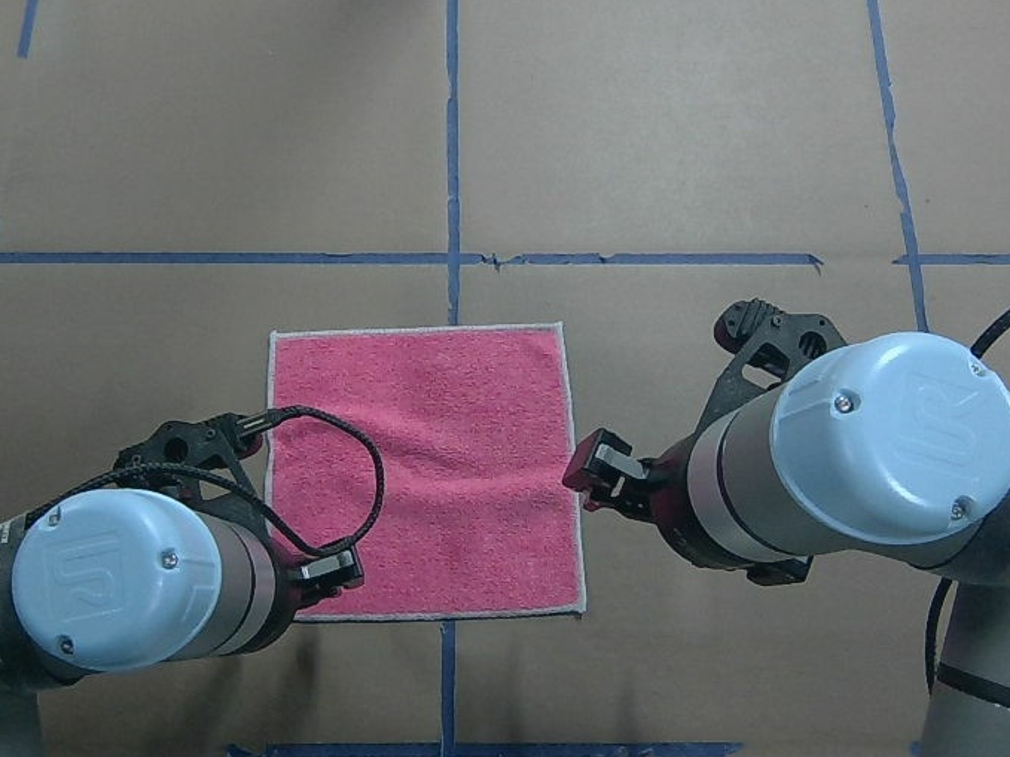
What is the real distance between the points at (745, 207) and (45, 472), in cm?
63.2
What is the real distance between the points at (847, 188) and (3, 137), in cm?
75.8
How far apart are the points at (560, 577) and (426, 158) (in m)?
0.393
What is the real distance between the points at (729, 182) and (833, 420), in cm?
60.1
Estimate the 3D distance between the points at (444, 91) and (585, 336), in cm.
27.4
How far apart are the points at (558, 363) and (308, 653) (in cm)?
30.3
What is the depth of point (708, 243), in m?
0.901
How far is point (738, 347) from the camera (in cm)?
54.9
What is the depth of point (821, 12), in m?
0.991
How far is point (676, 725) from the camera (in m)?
0.764
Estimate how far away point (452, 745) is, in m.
0.760
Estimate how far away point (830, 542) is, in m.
0.423
